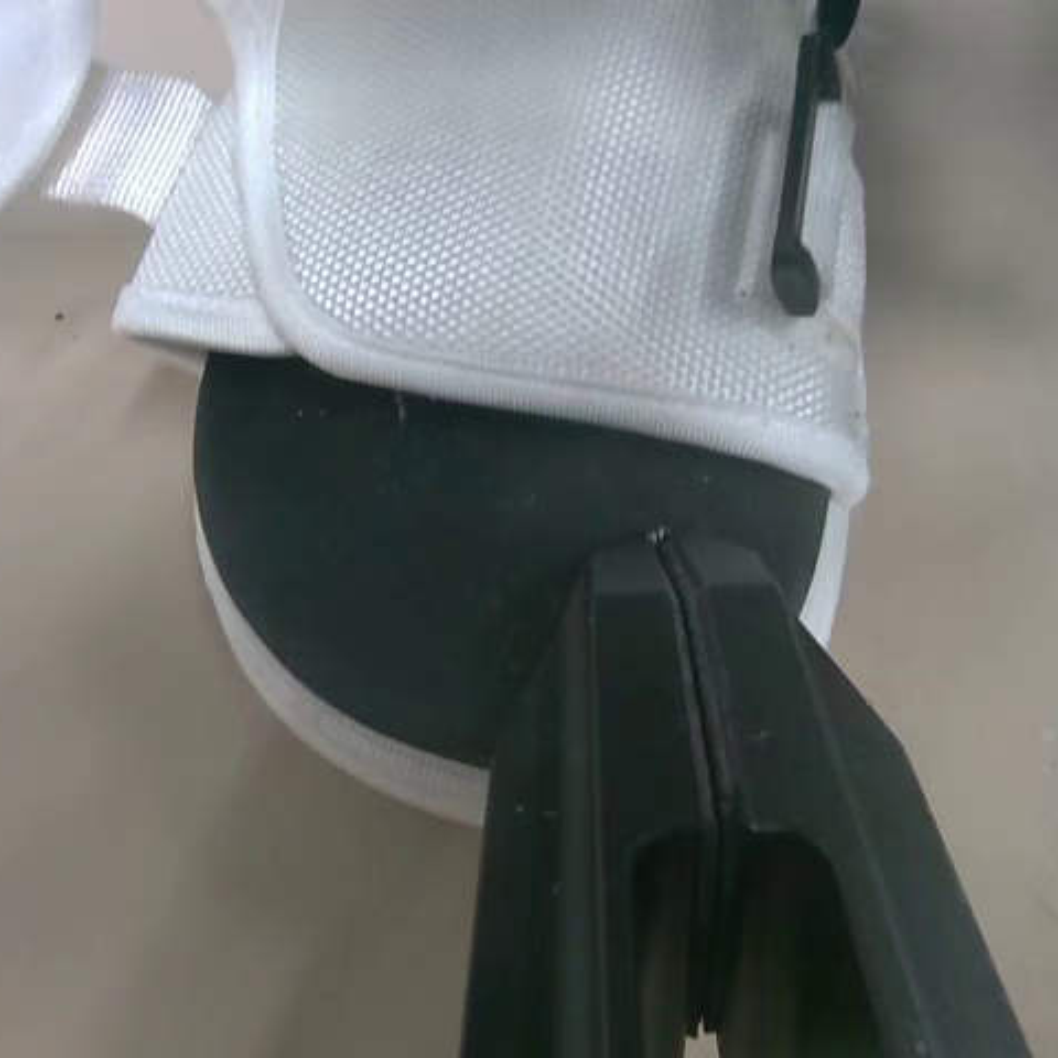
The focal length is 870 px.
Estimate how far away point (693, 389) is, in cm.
9.6
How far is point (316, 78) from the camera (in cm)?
11.2
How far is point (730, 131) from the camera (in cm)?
10.6
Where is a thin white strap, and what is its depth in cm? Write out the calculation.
Pixel: (135, 122)
Endpoints: (99, 205), (158, 75)
Apparent size = sqrt((158 - 99)^2 + (205 - 75)^2) = 143 px
True size: about 2.2 cm
Distance from the camera = focal length * true size / apparent size = 870 * 2.2 / 143 = 13.4 cm
